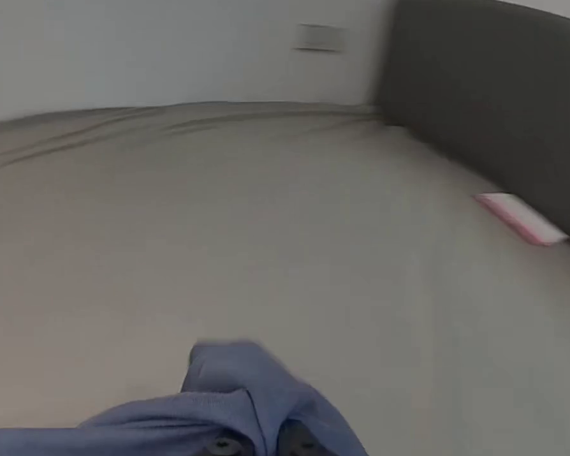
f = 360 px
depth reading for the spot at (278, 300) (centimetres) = 44
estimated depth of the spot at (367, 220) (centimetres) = 63
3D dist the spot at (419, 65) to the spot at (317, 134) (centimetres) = 45
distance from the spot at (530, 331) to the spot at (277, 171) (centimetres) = 56
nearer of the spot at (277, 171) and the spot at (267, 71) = spot at (277, 171)
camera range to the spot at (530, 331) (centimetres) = 44
